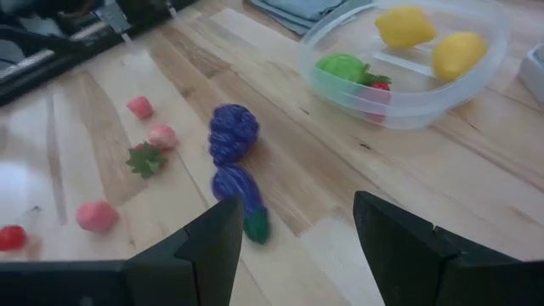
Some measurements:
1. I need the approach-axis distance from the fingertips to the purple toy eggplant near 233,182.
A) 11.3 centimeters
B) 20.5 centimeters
A) 11.3 centimeters
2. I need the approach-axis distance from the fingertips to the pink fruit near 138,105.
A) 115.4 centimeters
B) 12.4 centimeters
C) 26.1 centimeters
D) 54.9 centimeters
C) 26.1 centimeters
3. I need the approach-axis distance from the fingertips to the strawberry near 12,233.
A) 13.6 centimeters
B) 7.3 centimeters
A) 13.6 centimeters
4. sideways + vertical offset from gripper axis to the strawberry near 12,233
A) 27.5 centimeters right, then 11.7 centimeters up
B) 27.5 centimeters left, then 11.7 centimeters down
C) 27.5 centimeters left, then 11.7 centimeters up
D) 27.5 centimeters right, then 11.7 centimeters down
B) 27.5 centimeters left, then 11.7 centimeters down
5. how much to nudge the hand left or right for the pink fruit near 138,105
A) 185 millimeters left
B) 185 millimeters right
A) 185 millimeters left
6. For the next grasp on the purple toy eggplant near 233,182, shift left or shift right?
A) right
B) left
B) left
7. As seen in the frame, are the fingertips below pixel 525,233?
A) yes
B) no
B) no
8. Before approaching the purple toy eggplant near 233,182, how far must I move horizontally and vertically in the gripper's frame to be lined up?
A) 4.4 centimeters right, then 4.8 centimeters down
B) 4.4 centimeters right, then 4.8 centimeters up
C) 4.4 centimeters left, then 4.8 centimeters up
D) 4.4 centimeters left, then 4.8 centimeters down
D) 4.4 centimeters left, then 4.8 centimeters down
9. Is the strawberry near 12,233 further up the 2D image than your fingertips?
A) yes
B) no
B) no
